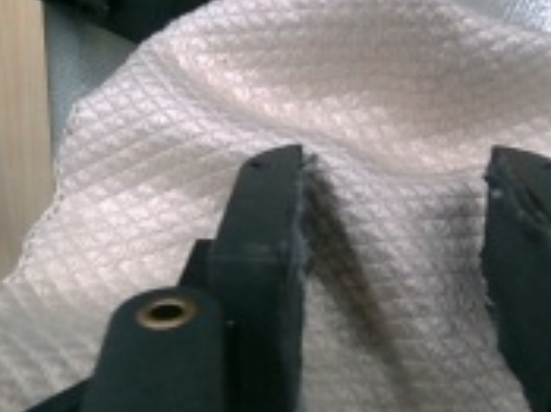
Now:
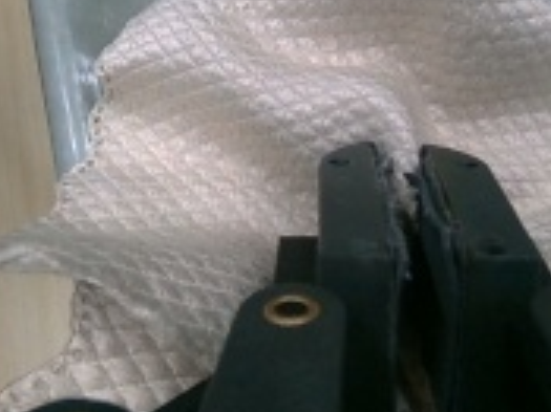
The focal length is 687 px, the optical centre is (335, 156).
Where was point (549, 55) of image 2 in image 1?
moved
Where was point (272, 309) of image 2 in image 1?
on the gripper
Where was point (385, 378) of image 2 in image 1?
on the gripper
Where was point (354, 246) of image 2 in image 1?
on the gripper
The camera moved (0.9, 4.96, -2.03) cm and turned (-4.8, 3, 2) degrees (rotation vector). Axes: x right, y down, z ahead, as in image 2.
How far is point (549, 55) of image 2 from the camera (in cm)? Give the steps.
Same point in image 1: it moved, so can't triangulate
Estimated depth ≈ 10.7 cm
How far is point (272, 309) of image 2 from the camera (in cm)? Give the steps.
Same point in image 1: it moves with the camera, so can't triangulate
Estimated depth ≈ 7.0 cm
